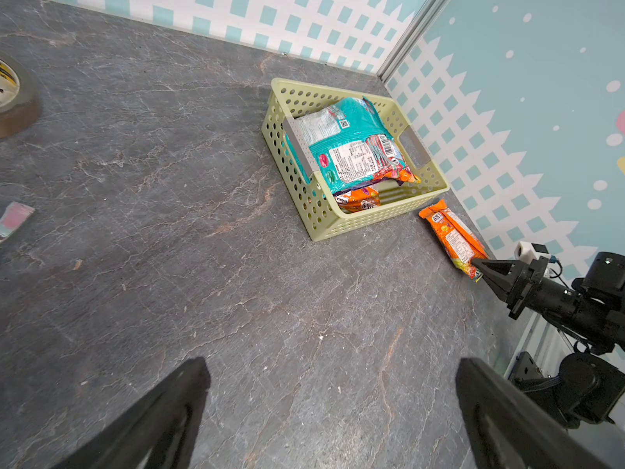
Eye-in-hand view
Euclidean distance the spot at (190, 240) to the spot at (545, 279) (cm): 53.2
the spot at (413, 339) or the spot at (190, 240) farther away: spot at (413, 339)
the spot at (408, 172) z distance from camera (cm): 45.1
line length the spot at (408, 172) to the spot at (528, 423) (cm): 43.2
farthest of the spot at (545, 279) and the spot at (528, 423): spot at (545, 279)
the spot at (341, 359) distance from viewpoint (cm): 31.4
